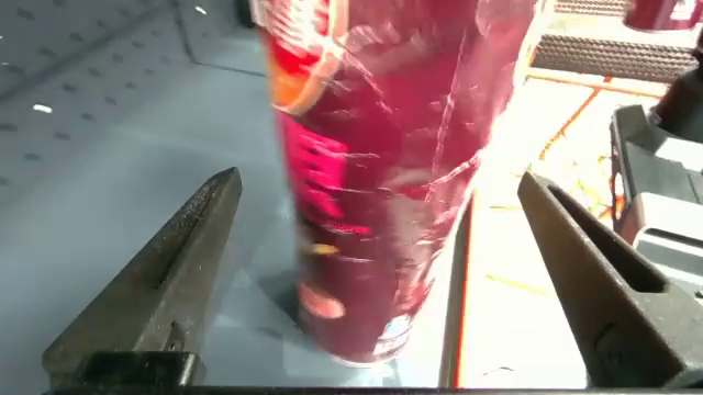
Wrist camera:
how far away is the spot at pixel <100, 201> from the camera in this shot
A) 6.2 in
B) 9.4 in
B) 9.4 in
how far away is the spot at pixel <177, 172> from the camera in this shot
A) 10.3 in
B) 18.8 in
A) 10.3 in
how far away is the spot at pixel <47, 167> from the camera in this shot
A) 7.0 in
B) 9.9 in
B) 9.9 in
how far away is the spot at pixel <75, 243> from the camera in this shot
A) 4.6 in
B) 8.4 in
B) 8.4 in
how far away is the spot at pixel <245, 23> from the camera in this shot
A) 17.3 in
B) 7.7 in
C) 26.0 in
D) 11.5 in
A) 17.3 in
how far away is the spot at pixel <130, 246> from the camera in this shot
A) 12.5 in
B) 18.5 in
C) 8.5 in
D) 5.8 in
C) 8.5 in
